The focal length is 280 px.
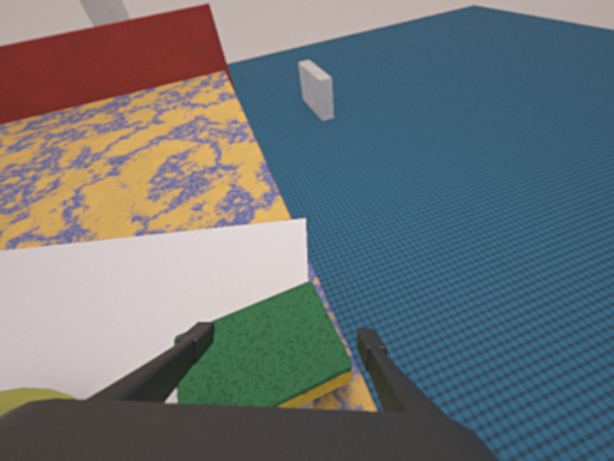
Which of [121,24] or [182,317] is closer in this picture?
[182,317]

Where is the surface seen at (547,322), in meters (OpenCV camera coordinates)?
(0.936, 0.357, 1.086)

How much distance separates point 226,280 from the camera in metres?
0.265

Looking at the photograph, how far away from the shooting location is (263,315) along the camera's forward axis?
0.202m

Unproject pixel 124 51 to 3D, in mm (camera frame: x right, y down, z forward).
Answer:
(-400, -392, 610)

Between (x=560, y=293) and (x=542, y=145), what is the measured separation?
3.824ft

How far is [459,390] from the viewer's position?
96.9 centimetres

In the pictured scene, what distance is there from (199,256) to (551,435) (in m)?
1.201

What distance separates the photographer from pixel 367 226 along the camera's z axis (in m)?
1.534

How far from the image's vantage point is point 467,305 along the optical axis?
1.169m

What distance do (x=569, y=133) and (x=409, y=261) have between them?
1.593 meters

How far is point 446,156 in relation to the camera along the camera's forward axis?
187.1 cm

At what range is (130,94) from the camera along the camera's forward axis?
0.663 metres

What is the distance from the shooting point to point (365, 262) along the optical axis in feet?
4.514

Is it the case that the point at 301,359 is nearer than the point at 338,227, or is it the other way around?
the point at 301,359

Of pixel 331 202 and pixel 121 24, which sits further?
pixel 331 202

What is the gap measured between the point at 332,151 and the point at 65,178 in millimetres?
1808

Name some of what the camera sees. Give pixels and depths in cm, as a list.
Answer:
- sponge (270, 354): 18.2 cm
